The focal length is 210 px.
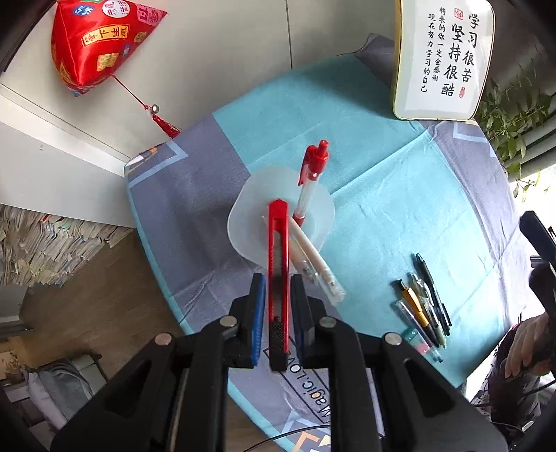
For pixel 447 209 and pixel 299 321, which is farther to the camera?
pixel 447 209

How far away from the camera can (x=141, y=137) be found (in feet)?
1.432

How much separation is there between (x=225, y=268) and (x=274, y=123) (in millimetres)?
189

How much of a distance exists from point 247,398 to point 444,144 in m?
0.458

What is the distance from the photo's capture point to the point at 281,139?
24.9 centimetres

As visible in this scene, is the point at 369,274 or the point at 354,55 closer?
the point at 369,274

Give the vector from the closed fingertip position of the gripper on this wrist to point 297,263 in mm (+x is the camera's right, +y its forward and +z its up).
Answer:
(12, 4, 12)

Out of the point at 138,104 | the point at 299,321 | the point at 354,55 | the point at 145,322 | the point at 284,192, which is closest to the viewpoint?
the point at 299,321

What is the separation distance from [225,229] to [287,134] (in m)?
0.140

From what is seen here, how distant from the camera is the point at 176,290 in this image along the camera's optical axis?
24.0 centimetres

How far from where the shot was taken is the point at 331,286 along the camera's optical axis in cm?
12.4

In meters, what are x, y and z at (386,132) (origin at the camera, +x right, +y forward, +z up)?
(0.142, 0.237, 0.125)

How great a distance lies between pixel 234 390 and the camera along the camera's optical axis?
220 millimetres

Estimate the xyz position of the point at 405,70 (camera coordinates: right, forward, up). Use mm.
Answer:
(151, 169, 187)

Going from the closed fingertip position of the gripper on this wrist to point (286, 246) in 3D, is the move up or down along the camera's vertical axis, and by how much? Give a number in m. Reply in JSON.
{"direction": "up", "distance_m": 0.023}

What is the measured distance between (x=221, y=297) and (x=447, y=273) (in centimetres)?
29.3

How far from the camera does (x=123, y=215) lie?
602 mm

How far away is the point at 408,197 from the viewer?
0.229 m

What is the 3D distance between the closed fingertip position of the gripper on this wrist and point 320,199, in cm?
6.3

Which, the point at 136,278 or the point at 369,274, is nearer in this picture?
the point at 369,274

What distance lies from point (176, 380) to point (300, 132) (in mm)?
266

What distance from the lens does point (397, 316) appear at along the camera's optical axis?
21.6 cm

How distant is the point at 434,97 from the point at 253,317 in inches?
13.21

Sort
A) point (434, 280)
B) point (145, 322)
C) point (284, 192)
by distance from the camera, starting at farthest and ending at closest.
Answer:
1. point (145, 322)
2. point (434, 280)
3. point (284, 192)

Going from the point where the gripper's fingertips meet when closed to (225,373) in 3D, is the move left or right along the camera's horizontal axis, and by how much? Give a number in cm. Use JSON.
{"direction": "left", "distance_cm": 1.9}

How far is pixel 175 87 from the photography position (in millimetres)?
358

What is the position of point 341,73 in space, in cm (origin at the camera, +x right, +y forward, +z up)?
(9.5, 25.1, 23.3)
